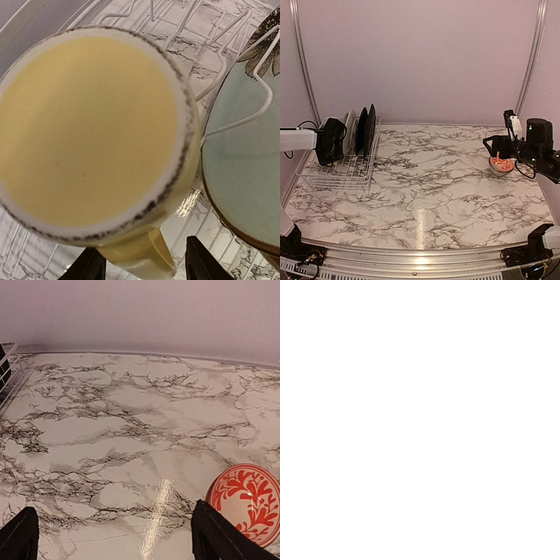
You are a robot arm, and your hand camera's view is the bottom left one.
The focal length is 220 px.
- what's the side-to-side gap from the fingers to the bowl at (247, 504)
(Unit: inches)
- right: 7.7 inches
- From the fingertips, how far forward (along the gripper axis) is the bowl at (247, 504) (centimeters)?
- 10.1 centimeters
